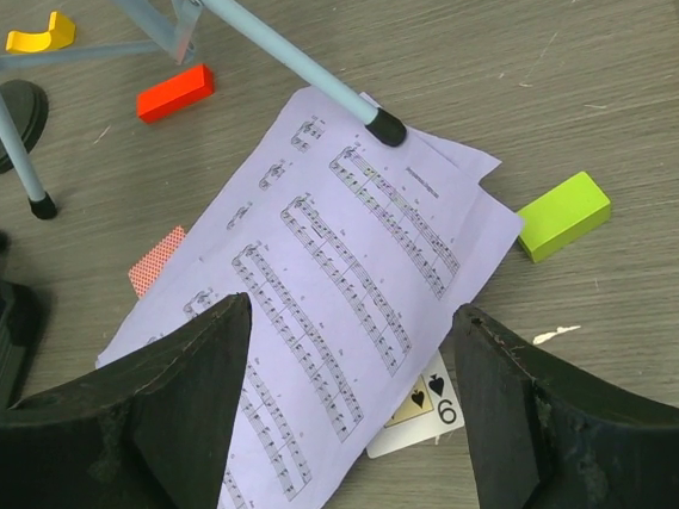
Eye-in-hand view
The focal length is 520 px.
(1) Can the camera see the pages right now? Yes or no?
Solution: Yes.
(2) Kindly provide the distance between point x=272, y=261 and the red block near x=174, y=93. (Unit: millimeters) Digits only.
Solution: 207
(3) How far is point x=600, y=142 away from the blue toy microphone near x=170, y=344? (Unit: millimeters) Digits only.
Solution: Blue toy microphone not found.
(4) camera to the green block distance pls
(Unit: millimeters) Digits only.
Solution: 282
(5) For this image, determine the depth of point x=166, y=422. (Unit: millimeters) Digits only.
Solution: 88
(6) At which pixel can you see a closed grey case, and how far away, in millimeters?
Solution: No closed grey case in view.
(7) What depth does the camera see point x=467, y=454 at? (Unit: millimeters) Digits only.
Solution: 288
